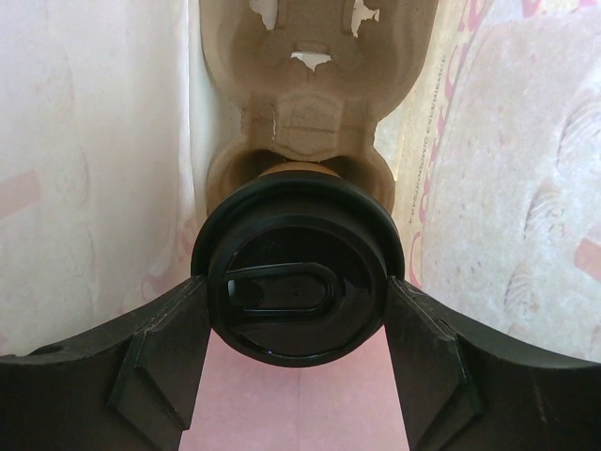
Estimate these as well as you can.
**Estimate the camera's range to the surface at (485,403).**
about 6.7 centimeters

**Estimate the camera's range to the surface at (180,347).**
about 10.9 centimeters

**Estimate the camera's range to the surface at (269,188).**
about 13.8 centimeters

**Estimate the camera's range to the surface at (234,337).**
about 14.5 centimeters

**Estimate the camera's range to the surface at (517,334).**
about 16.1 centimeters

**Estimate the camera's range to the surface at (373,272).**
about 13.7 centimeters

